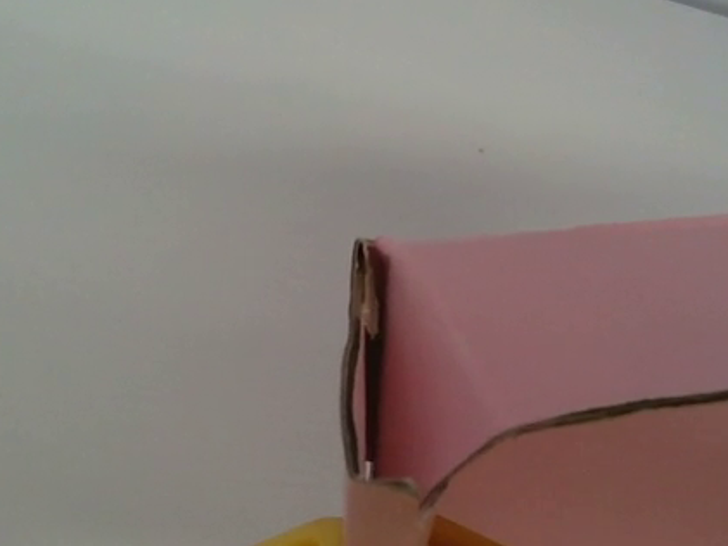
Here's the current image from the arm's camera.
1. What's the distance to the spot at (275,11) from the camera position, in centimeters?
33.9
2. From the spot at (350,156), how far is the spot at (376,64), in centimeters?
6.2
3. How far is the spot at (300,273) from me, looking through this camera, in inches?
10.6
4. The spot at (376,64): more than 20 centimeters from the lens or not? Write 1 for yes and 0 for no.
1
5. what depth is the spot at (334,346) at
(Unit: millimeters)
259
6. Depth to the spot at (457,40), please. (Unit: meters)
0.368
